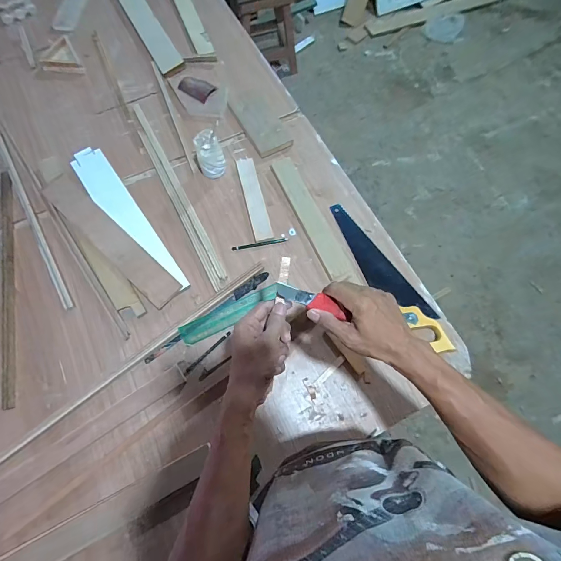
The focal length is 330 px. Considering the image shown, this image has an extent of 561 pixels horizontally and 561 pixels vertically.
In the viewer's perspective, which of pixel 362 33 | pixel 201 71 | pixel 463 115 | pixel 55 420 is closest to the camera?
pixel 55 420

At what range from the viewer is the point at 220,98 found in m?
0.90

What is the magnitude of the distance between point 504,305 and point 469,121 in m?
0.98

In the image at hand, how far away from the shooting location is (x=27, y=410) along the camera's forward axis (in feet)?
2.12

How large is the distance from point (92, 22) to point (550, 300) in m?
2.02

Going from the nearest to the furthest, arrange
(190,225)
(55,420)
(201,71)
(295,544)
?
1. (295,544)
2. (55,420)
3. (190,225)
4. (201,71)

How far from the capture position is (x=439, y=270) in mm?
1579

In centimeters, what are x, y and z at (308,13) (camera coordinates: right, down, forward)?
(17.2, -161.1, 201.3)

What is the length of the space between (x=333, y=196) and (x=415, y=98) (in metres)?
1.35

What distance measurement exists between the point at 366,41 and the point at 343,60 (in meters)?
0.18

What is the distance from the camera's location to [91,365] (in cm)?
68.4

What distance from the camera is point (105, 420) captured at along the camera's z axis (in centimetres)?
65.3

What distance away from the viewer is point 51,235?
2.538 feet

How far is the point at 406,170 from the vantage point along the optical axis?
68.80 inches

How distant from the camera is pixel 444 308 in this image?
159.4 centimetres

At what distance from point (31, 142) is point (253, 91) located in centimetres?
59.3

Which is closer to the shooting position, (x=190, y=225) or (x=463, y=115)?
(x=190, y=225)

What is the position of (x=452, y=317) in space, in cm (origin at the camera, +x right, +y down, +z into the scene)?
(81.6, 17.7, 158.6)

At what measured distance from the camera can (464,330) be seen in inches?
61.45

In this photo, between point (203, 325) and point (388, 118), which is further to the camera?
point (388, 118)

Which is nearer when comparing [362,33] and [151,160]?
[151,160]

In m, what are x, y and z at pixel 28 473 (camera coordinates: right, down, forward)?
(-0.459, 0.353, 0.608)

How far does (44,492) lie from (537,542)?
0.74 m
